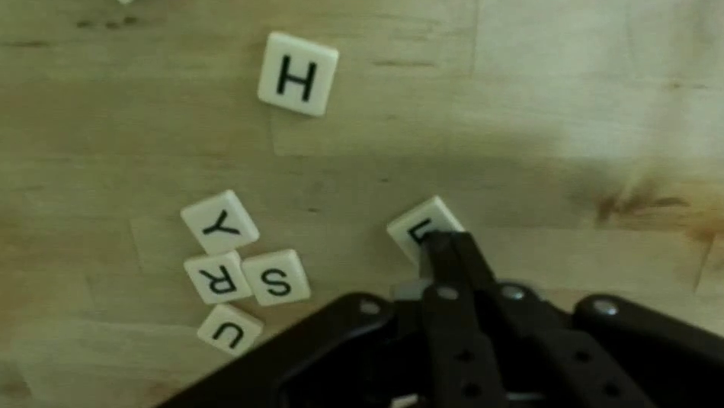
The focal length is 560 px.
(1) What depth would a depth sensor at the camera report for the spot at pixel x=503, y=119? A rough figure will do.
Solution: 16 centimeters
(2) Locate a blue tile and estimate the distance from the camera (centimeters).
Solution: not visible
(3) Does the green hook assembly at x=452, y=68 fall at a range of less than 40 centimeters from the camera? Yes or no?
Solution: not visible
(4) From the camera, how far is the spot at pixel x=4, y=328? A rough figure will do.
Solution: 21 centimeters
